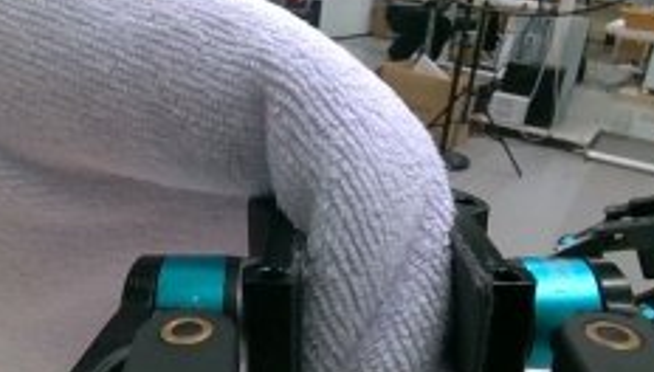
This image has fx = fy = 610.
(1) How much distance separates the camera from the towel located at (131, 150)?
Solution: 9.3 cm
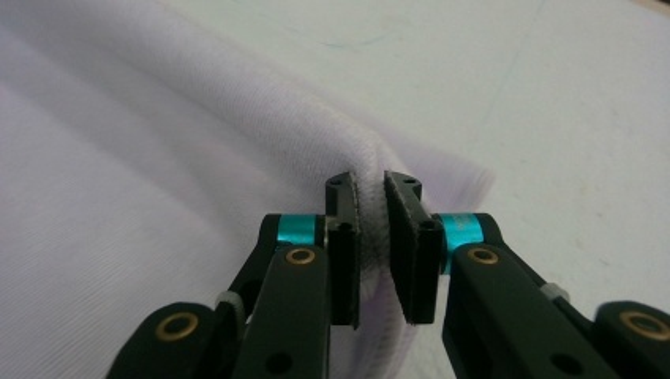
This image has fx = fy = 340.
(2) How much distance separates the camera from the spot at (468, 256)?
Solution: 6.9 cm
